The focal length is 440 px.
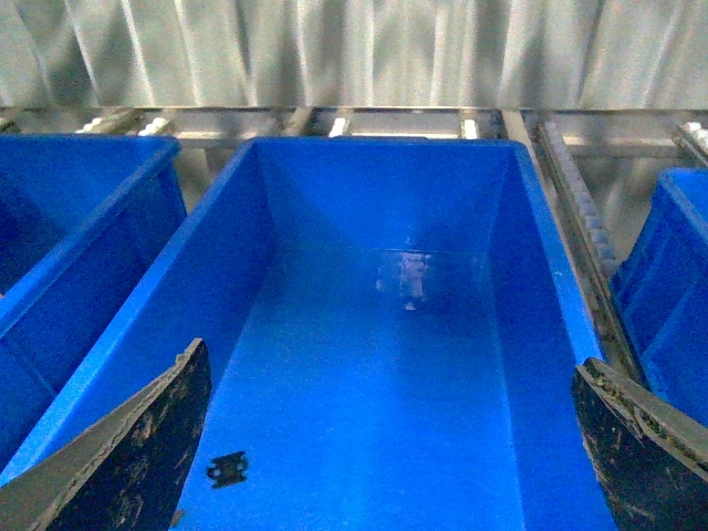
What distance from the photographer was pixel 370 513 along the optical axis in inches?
15.00

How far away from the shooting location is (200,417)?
0.314 ft

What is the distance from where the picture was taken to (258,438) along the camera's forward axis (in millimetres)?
439

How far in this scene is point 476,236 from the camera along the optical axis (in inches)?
25.82

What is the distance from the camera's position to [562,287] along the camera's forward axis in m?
0.361

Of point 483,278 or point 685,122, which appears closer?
point 483,278

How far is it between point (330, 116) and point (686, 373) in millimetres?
834

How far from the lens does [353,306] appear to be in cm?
59.1

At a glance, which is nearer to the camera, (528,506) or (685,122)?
(528,506)

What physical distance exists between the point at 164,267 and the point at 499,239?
417 mm

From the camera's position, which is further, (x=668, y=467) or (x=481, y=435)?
(x=481, y=435)

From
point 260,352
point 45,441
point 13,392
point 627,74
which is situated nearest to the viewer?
point 45,441

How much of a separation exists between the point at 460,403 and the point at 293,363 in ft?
0.633

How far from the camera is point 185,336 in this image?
1.402 ft

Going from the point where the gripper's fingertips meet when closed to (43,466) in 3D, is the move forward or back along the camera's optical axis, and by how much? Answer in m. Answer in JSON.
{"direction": "back", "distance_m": 0.036}

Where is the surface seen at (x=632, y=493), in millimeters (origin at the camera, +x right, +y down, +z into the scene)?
(51, 41, 80)

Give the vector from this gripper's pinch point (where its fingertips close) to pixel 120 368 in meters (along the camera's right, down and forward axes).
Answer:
(-0.186, 0.052, 0.233)

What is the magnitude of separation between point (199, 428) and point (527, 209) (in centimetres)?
46.6

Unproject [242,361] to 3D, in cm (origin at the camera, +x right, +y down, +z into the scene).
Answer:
(-13.2, 10.7, 52.1)

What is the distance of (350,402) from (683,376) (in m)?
0.321

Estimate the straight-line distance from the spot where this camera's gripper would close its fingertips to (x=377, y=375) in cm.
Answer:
40.9

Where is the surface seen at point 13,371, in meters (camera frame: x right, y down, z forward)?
(-0.285, 0.084, 0.365)

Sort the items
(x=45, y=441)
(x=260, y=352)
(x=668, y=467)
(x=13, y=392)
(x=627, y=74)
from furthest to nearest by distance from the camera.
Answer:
1. (x=627, y=74)
2. (x=260, y=352)
3. (x=13, y=392)
4. (x=45, y=441)
5. (x=668, y=467)

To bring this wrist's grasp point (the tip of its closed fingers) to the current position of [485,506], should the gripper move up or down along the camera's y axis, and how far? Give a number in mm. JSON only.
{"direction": "down", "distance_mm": 184}

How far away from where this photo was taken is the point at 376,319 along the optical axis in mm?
572

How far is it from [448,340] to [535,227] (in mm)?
175

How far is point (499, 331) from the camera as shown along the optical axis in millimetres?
538
